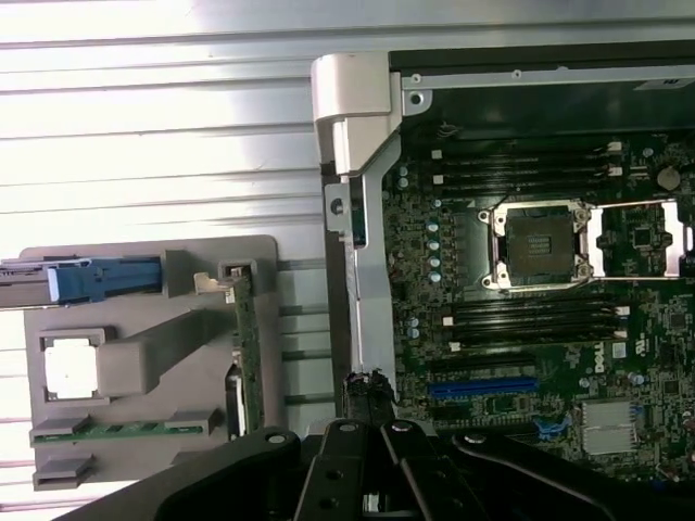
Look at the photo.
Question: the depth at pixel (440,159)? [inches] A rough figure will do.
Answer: ~14 inches

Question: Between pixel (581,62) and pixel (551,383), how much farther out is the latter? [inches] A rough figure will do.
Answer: ~6 inches

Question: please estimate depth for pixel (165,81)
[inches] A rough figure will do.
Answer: ~14 inches

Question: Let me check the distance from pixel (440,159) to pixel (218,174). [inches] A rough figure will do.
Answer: ~7 inches

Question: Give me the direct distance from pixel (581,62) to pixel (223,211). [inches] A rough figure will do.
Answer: ~11 inches

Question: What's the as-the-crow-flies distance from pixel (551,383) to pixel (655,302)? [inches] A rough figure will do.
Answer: ~5 inches

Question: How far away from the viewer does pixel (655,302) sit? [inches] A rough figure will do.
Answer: ~14 inches

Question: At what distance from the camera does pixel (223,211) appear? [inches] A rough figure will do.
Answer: ~15 inches

